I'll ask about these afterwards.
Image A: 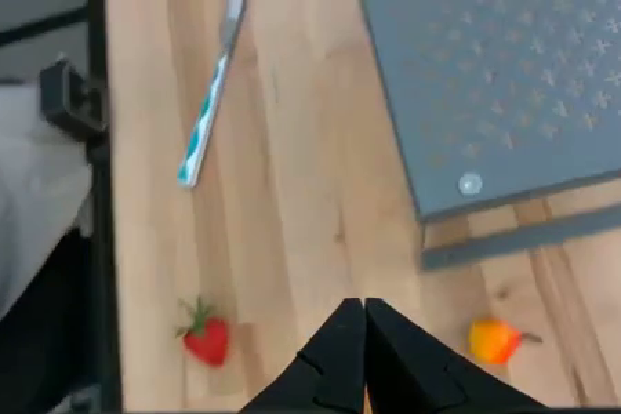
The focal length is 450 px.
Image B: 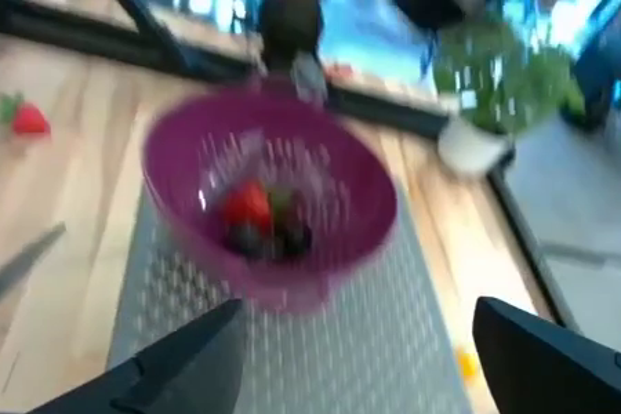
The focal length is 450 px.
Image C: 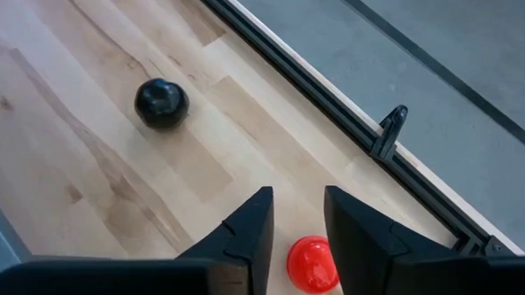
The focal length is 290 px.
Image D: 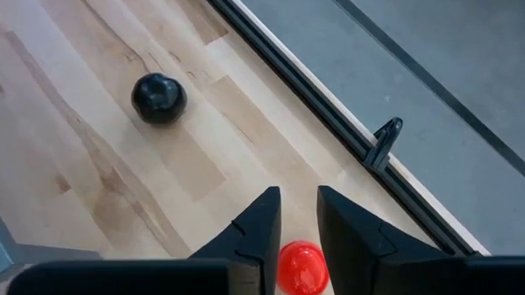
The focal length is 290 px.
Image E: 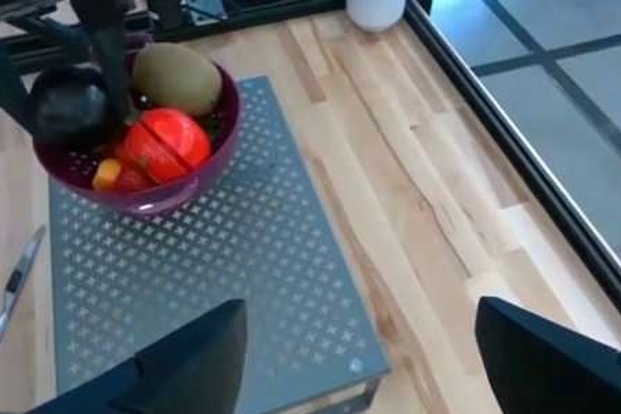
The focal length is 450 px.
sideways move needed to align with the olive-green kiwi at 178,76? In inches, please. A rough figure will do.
5 inches to the left
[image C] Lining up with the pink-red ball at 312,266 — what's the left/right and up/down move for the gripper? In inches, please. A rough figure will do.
1 inch to the right, 5 inches down
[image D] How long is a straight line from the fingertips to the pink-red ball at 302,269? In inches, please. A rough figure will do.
approximately 7 inches
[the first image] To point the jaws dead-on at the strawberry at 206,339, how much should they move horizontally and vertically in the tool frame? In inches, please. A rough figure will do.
4 inches to the left, 4 inches down
